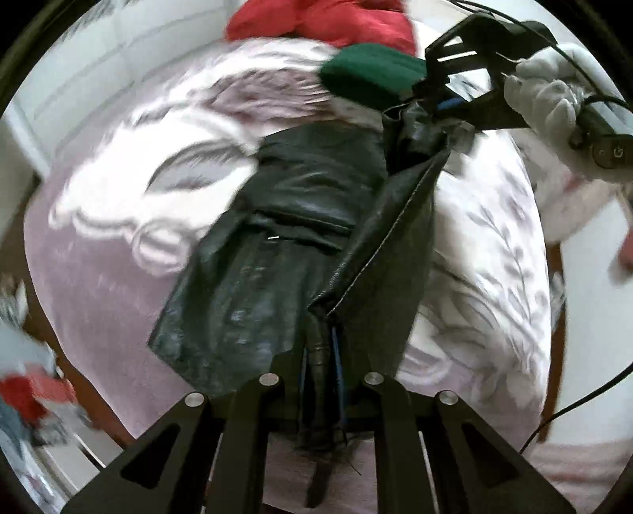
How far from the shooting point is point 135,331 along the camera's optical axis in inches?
10.23

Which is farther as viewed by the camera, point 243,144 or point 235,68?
point 235,68

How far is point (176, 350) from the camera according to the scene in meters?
0.225

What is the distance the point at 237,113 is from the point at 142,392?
54.1 centimetres

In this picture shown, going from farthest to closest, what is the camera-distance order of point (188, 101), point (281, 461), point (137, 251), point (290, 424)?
point (188, 101) → point (137, 251) → point (281, 461) → point (290, 424)

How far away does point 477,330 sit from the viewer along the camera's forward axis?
0.307 m

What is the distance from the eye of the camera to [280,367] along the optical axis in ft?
0.291

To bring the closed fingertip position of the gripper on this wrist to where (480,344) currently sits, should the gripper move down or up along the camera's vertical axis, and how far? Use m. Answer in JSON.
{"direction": "down", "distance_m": 0.076}

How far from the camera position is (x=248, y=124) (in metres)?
0.419

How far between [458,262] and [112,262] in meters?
0.560

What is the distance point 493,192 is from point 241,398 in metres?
0.576

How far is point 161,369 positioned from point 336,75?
1.742ft

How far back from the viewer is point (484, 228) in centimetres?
38.7

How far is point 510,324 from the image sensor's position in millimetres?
317

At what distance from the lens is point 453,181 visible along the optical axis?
0.428 m

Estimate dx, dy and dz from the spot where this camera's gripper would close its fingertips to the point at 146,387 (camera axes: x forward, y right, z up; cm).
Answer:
(10.0, -22.1, -11.5)

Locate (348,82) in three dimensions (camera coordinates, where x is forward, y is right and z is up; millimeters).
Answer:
(336, 53, 331)

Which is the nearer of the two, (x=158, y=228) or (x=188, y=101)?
(x=158, y=228)

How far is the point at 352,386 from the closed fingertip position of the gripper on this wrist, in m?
0.054

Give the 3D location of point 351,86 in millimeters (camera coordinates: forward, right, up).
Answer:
(340, 58, 325)

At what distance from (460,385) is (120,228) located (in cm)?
58.6

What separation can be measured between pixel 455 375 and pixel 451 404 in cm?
27.6

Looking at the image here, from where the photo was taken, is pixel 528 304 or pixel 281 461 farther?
pixel 528 304

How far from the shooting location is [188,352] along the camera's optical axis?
22.5cm

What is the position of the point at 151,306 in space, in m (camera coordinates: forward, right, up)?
(0.278, -0.229, -0.049)

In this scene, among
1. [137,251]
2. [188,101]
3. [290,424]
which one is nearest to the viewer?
[290,424]

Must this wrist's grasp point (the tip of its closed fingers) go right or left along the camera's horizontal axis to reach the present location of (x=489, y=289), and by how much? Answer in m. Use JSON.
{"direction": "right", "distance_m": 0.287}
